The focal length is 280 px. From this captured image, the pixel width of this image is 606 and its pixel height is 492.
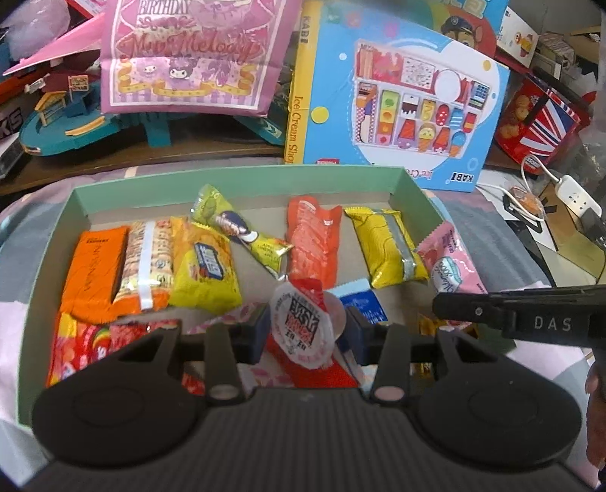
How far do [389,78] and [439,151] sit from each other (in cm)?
14.1

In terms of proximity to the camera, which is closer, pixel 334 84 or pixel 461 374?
pixel 461 374

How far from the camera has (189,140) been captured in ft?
1.194

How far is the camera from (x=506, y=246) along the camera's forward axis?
0.326 m

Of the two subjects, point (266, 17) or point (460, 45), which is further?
point (460, 45)

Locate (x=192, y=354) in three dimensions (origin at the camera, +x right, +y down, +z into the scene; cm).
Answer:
(-4.1, 4.1, 9.1)

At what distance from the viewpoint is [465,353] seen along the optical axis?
80 millimetres

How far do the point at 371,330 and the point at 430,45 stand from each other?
0.347 meters

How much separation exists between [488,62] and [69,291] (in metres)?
0.575

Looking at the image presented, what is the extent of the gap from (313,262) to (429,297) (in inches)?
4.94

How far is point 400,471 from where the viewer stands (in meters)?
0.035

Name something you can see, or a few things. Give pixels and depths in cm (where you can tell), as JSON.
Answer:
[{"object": "orange pack", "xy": [94, 273], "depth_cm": 19.8}, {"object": "small jelly cup", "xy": [303, 321], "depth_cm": 13.7}, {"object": "orange-red pouch", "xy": [312, 238], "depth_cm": 27.0}, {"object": "blue packet", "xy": [364, 303]}, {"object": "green wrapper", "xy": [242, 231], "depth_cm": 24.5}, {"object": "mint-green box", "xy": [235, 178], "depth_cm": 27.5}]

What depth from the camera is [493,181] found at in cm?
52.7

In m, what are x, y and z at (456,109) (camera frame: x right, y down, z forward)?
(0.215, -0.189, 0.327)

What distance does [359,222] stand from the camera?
12.14 inches

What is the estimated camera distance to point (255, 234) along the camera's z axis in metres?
0.246

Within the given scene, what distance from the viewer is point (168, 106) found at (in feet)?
0.881

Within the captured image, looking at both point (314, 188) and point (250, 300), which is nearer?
point (250, 300)
